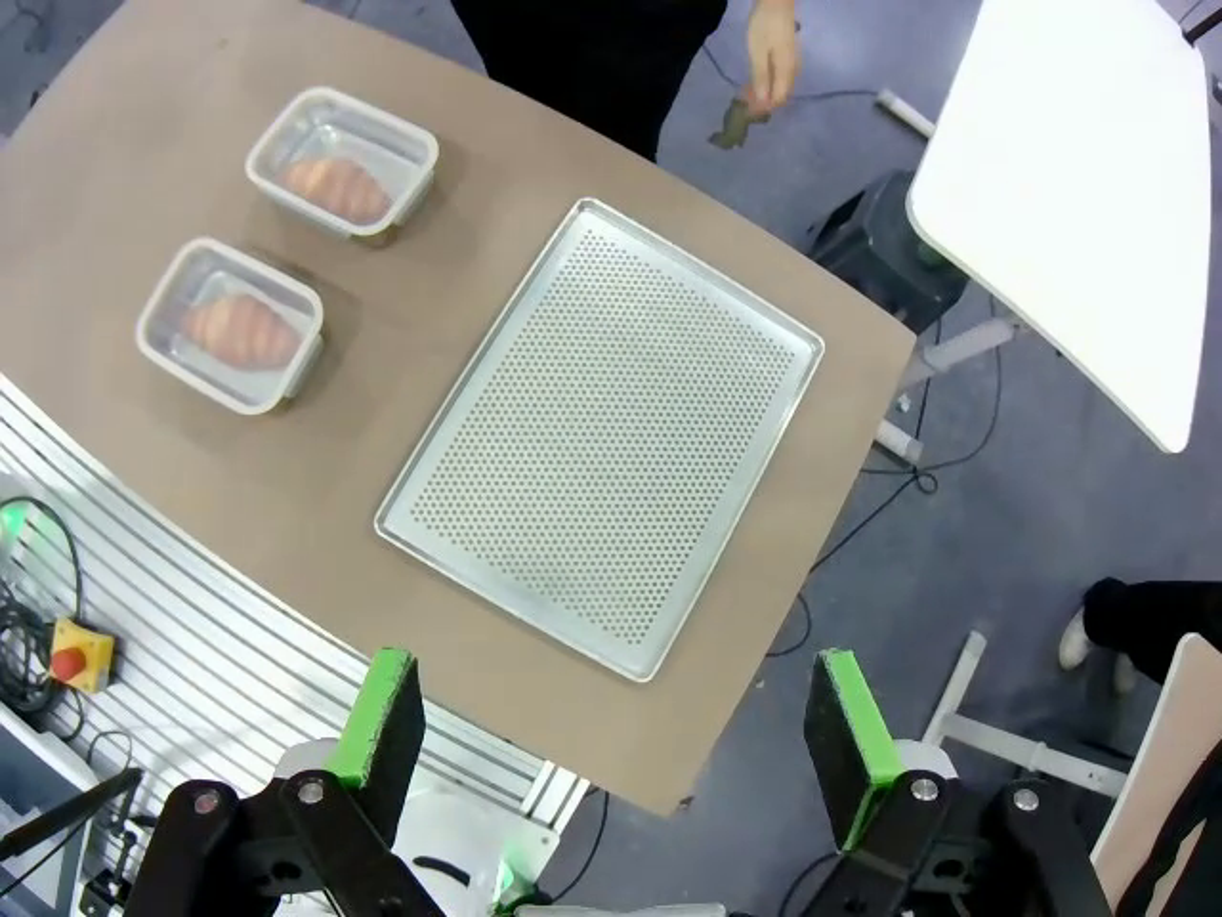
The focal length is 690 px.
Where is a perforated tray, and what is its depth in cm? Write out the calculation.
Location: (583, 472)
Edge pixels: (505, 610), (709, 269)
Size in the image = sqrt((709 - 505)**2 + (610 - 269)**2) = 397 px
Physical size ~ 40.7 cm
Distance from the camera = focal length * physical size / size in the image = 690 * 40.7 / 397 = 70.7 cm
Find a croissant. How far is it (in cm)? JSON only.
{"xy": [239, 329], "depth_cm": 59.5}
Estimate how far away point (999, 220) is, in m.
0.784
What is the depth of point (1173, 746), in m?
0.858
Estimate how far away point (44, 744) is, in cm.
63.7
